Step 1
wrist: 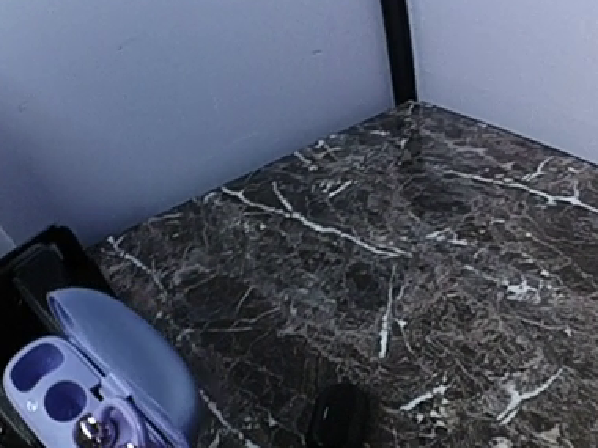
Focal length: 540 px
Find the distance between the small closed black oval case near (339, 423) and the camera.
35 cm.

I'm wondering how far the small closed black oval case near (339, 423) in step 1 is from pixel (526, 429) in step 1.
13 cm.

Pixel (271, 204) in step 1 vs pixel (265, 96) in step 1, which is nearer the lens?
Pixel (271, 204) in step 1.

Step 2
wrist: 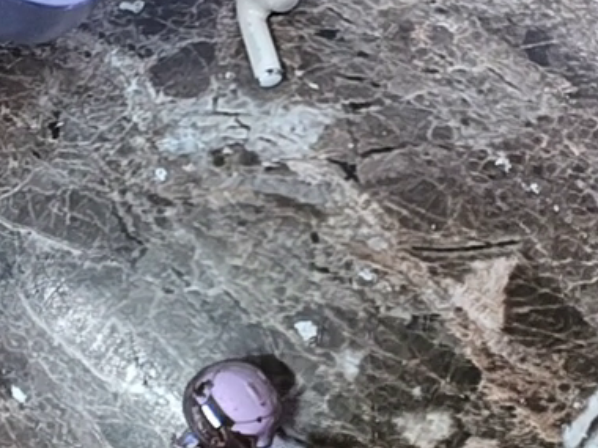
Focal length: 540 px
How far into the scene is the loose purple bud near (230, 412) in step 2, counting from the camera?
9 cm.

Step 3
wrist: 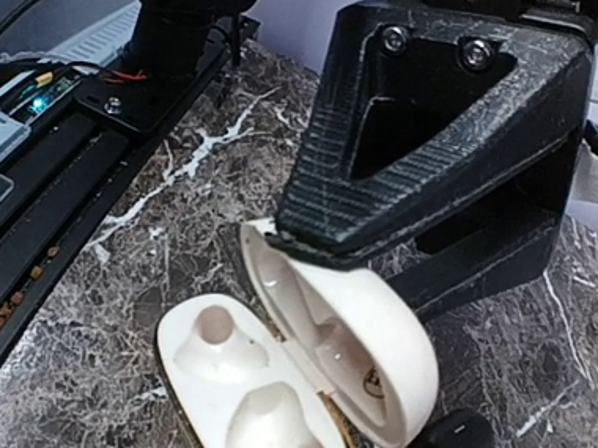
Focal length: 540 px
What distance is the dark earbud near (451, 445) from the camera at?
29 cm.

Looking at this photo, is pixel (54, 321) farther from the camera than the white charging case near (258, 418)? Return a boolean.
True

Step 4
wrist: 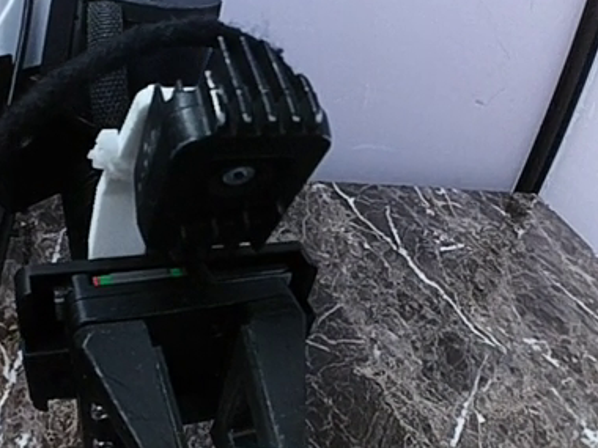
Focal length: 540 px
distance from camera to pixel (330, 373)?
39 cm.

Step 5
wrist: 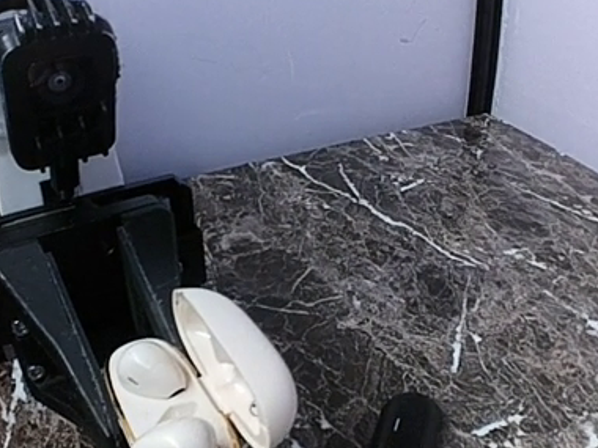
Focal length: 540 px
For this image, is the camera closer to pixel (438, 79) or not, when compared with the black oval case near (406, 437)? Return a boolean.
False

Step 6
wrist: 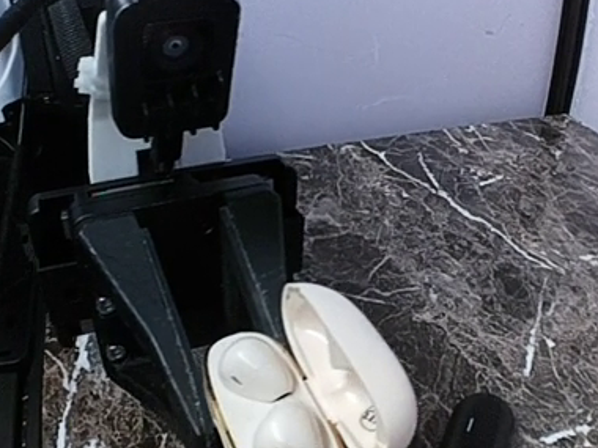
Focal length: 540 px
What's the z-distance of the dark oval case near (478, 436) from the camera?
28 cm.

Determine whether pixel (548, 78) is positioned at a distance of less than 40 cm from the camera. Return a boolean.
False

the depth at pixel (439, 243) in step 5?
50 cm.

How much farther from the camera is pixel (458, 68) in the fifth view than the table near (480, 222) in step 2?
69 cm.

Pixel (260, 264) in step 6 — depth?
16 cm.

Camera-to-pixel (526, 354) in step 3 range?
41 cm.

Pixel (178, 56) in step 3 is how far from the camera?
42 cm.

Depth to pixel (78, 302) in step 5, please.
19 cm.

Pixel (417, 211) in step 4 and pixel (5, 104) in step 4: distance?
51 cm.

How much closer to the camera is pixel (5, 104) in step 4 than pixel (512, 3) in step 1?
41 cm.

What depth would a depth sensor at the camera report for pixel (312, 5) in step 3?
59 cm.

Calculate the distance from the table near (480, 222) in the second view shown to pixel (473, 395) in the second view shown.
3 cm.

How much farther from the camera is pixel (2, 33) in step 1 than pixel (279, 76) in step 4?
42 cm.

